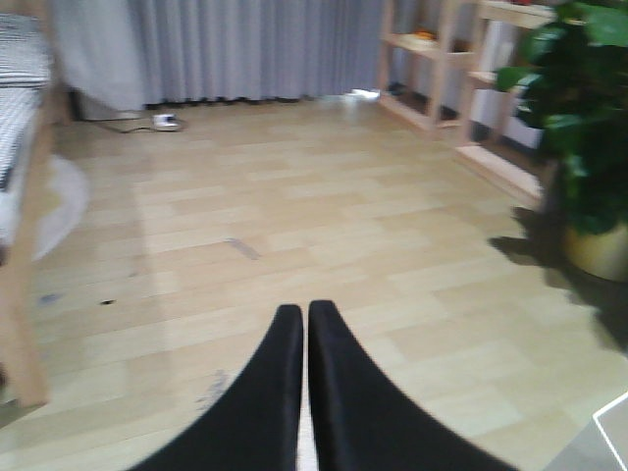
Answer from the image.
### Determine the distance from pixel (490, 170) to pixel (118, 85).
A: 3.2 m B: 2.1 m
B

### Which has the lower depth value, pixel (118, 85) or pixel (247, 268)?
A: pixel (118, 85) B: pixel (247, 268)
B

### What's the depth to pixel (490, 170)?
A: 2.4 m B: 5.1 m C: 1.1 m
A

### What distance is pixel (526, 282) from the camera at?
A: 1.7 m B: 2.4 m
A

